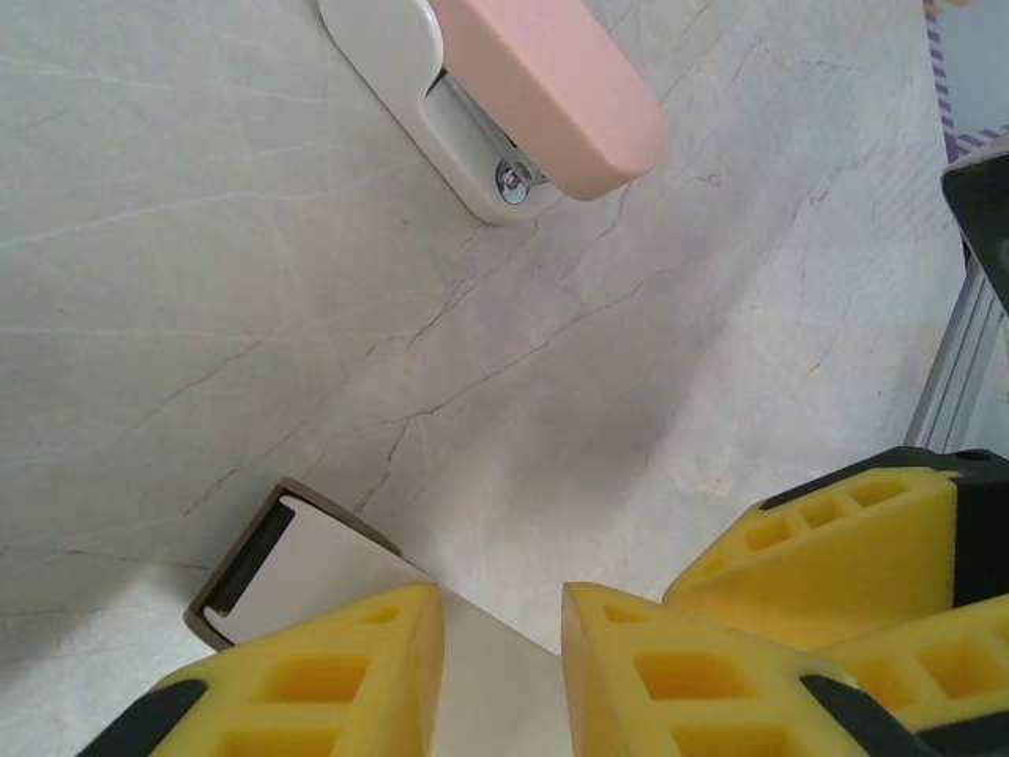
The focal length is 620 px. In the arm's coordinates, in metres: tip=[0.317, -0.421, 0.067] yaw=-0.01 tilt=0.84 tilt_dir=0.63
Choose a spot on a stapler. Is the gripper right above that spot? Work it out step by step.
Stapler: pixel (516, 93)
Where the gripper would land: (463, 599)
Error right in the picture ~ 0.014 m
Error up in the picture ~ 0.087 m
Picture right, in the arm's axes = (cos(yaw), sin(yaw)) = (cos(-0.01), sin(-0.01)) = (1.000, -0.010)
Picture up, in the arm's axes = (-sin(yaw), cos(yaw)) = (0.010, 1.000)
Move = error right * picture right + error up * picture up = 0.014 * (1.000, -0.010) + 0.087 * (0.010, 1.000) = (0.015, 0.087) m
Goal = tip + move = (0.317, -0.421) + (0.015, 0.087) = (0.332, -0.334) m
Length of the move = sqrt(0.015**2 + 0.087**2) = 0.088 m
Lined up (within 0.02 m)? 0.088 >= 0.02, so no
